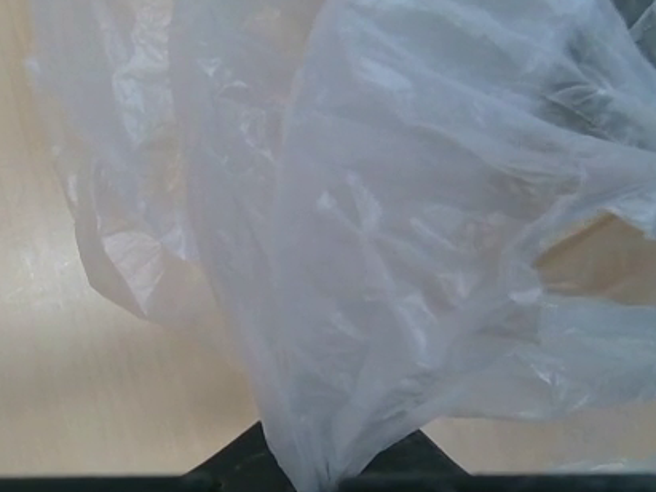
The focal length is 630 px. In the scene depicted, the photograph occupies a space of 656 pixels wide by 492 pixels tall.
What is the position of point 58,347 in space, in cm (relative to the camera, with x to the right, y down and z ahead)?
(-10.7, 4.1, 25.3)

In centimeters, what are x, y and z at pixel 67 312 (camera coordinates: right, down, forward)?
(-10.4, 2.7, 25.5)

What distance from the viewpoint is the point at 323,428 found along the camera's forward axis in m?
0.10

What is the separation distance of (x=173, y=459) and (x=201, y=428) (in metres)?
0.02

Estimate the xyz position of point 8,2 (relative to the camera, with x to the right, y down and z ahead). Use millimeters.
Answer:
(-127, -96, 264)

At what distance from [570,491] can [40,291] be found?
256 millimetres

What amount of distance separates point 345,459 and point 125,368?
0.19 m

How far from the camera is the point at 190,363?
10.26 inches

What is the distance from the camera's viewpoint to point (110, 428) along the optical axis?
25.4cm

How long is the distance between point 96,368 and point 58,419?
25mm

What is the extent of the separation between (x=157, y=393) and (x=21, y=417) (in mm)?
52

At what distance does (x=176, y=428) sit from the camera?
25.9 centimetres

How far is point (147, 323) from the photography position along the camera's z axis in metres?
0.26

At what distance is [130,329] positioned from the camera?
258mm

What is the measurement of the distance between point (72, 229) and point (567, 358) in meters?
0.22

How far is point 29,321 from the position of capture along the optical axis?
9.95 inches

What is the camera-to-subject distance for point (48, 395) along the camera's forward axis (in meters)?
0.25

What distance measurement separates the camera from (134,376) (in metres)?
0.26
